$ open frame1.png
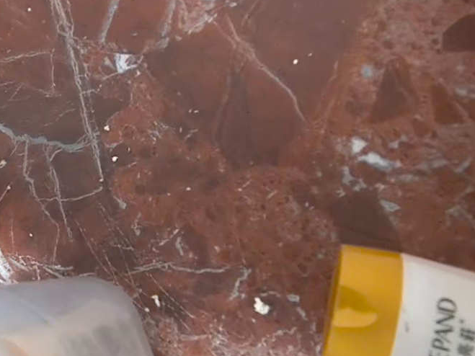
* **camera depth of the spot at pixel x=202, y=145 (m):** 0.23
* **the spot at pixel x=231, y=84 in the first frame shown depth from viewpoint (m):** 0.24
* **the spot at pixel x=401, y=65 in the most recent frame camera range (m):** 0.24
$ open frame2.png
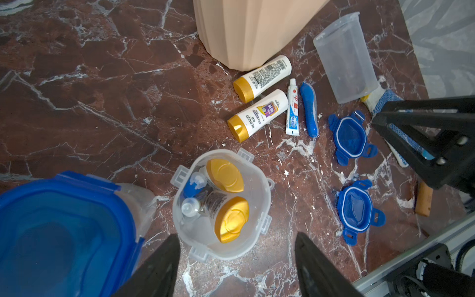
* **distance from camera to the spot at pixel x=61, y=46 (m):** 0.24
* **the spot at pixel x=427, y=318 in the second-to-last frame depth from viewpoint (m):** 0.19
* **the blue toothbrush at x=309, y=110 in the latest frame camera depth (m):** 0.33
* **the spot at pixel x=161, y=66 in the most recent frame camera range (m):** 0.28
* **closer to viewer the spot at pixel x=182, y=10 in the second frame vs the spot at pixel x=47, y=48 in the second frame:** spot at pixel x=47, y=48 in the second frame
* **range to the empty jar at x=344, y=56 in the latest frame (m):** 0.32
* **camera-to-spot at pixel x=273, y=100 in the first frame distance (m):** 0.24
